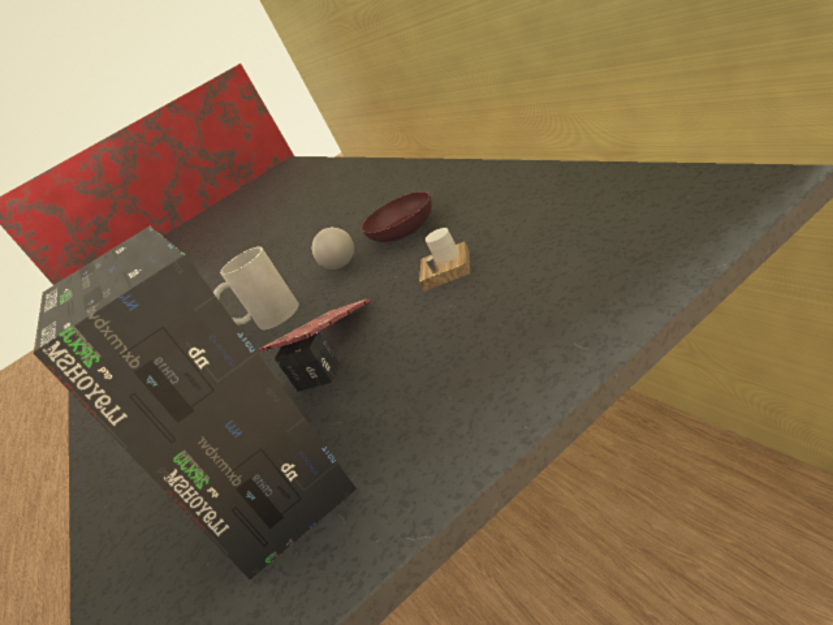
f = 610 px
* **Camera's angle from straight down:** 63 deg
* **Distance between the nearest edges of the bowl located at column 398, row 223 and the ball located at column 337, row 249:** 0.9 in
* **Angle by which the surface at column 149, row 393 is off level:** 90 deg
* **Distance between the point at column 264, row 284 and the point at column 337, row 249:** 5.1 in
